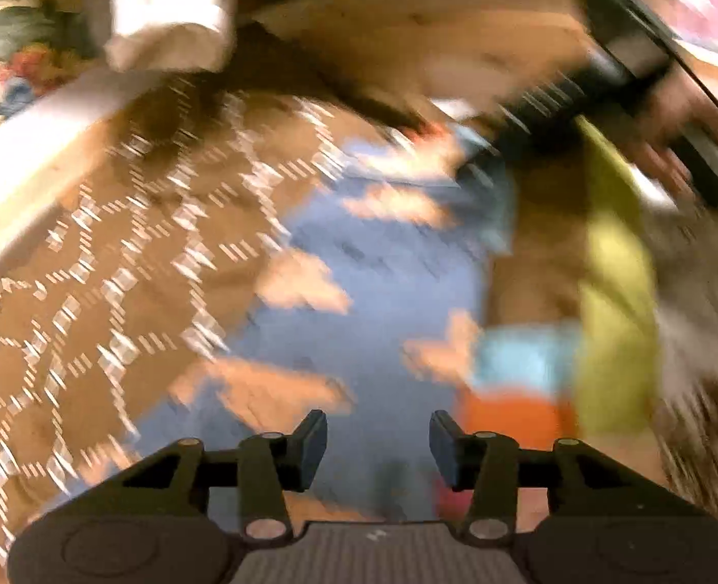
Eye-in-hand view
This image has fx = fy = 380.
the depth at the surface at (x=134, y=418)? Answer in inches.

Looks like 8.7 inches.

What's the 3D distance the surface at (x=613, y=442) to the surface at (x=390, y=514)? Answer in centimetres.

approx 13.3 centimetres

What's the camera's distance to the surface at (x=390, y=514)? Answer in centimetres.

16.5 centimetres or so.

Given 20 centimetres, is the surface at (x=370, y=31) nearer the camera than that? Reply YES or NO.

NO

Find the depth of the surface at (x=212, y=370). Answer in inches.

The camera is 9.7 inches from the surface at (x=212, y=370).

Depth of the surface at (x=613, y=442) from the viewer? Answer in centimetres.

The depth is 16.8 centimetres.

